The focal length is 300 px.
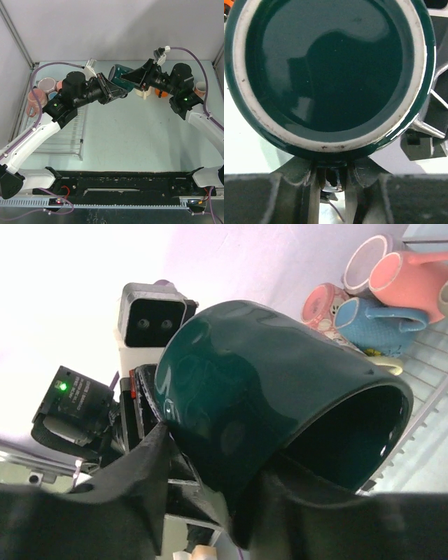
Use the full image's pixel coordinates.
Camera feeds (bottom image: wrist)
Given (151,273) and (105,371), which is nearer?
(151,273)

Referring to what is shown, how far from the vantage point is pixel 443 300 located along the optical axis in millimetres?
391

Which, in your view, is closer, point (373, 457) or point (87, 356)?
point (373, 457)

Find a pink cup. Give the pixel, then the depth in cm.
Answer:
[414, 269], 41.0 cm

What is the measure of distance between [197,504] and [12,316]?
0.69 meters

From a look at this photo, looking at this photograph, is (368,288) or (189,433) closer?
(189,433)

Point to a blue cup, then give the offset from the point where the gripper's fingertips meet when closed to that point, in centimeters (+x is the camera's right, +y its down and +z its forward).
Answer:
[371,312], offset (22.8, -13.5, 30.7)

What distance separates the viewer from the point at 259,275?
70.1 cm

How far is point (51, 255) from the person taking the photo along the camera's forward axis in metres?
0.61

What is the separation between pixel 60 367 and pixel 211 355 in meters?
0.19

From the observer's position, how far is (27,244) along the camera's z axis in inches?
23.57

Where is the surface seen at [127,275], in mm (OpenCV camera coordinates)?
(-213, -258, 656)

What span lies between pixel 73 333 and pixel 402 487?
0.72 metres

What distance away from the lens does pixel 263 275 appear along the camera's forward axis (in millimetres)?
703

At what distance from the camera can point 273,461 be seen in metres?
0.09

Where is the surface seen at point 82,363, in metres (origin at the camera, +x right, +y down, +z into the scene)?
(-0.346, -0.069, 0.721)

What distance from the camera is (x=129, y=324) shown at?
8.06 inches

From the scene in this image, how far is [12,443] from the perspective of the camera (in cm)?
77.9

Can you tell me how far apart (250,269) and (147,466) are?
682 millimetres
